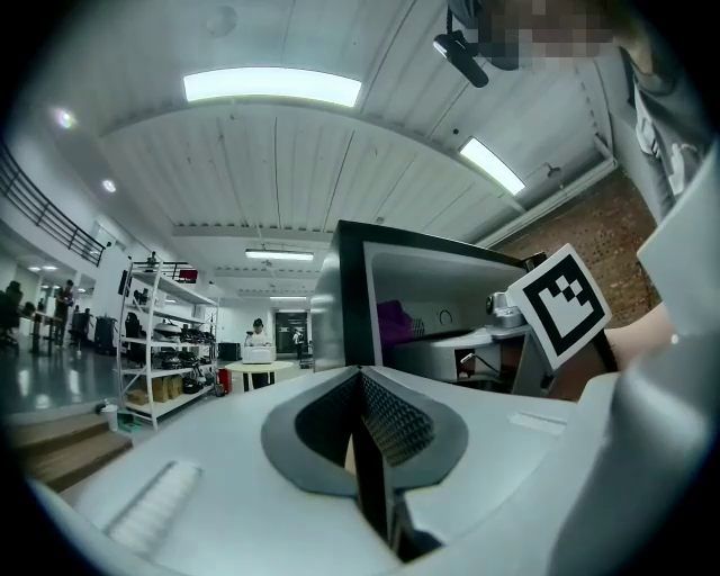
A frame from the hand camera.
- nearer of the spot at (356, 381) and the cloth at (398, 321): The spot at (356, 381).
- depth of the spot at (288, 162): 58.6 inches.
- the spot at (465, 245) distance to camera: 7.8 inches.
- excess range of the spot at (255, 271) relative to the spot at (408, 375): 140.3 inches.
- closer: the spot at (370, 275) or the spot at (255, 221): The spot at (370, 275).
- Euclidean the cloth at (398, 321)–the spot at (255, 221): 111.5 inches.
